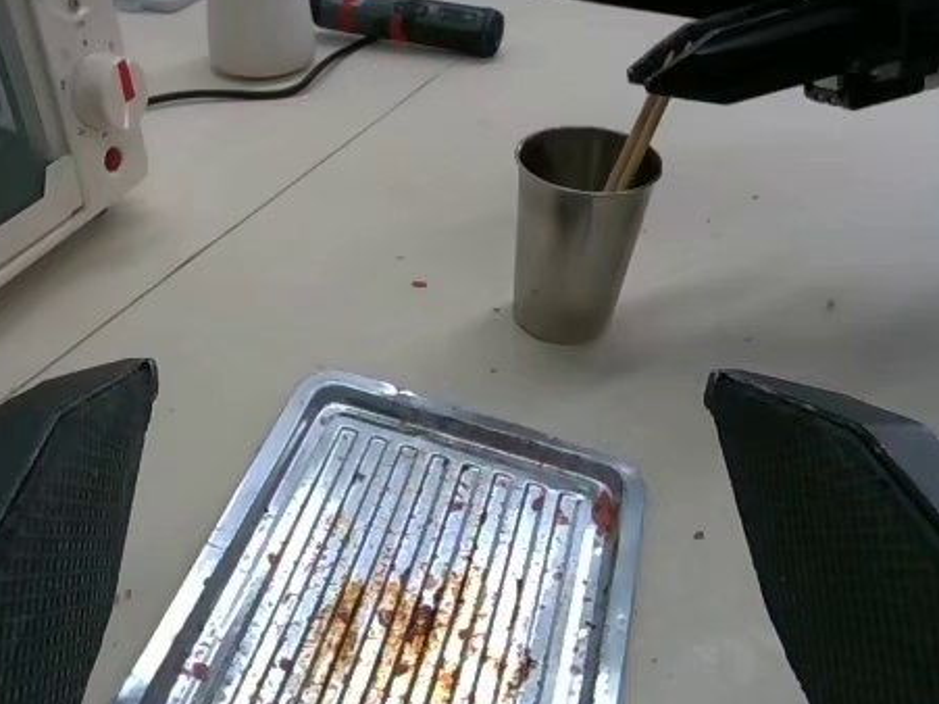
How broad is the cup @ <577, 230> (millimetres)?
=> 50
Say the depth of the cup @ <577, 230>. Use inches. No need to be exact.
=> 13
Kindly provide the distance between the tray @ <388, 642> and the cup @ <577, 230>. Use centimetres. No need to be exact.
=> 18
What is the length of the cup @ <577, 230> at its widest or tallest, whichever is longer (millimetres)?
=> 93
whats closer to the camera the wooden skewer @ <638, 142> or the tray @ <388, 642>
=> tray
